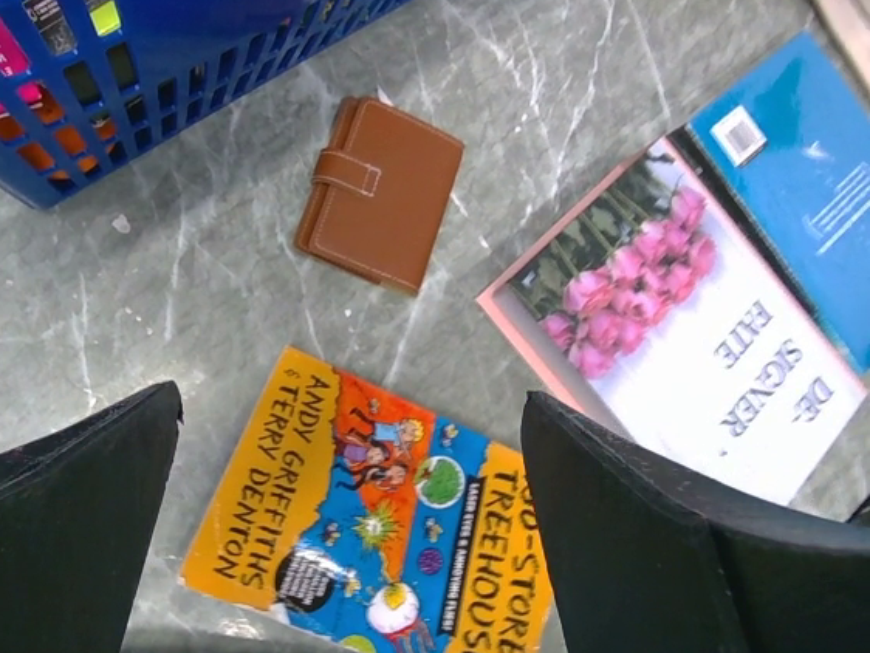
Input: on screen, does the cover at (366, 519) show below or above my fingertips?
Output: Below
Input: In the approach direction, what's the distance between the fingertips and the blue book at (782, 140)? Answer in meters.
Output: Approximately 0.300 m
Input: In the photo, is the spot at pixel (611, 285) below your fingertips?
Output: No
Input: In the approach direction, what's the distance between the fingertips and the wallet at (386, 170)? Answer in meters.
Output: Approximately 0.219 m
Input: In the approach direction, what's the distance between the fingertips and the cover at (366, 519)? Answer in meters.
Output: Approximately 0.046 m
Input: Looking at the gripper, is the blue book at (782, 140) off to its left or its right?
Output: Right
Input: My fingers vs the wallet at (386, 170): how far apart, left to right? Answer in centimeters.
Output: 1.1 cm right
